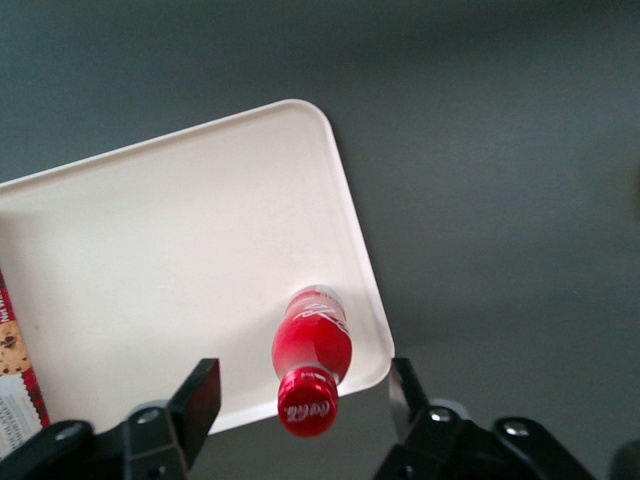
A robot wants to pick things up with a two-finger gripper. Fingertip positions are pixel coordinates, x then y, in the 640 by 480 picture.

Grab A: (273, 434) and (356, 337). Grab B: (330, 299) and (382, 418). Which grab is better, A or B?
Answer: A

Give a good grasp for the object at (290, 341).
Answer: [[261, 370], [355, 367]]

